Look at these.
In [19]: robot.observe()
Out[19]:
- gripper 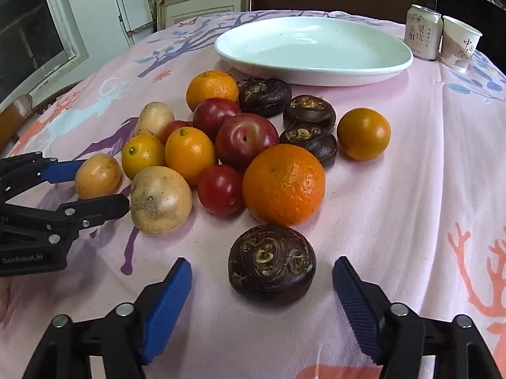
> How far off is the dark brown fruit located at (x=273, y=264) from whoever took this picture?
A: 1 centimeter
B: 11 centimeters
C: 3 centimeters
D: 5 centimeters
B
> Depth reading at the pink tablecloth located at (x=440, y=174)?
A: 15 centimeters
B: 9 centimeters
A
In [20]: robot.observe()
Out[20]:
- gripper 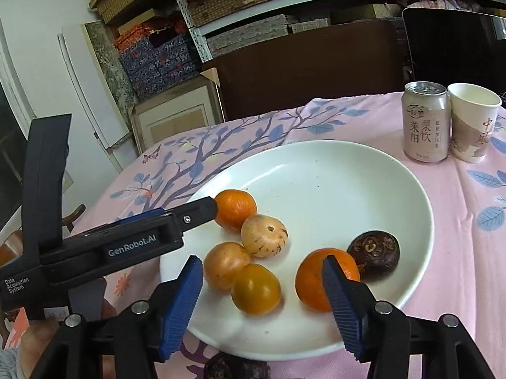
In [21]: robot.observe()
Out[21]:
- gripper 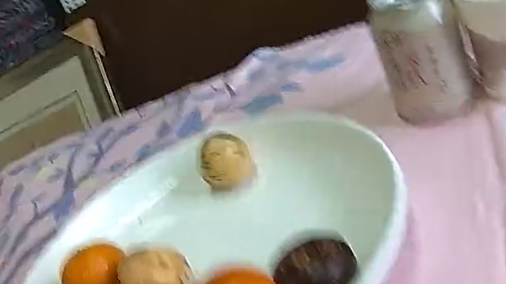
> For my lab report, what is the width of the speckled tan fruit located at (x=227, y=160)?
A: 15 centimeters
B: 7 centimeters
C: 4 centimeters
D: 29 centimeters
C
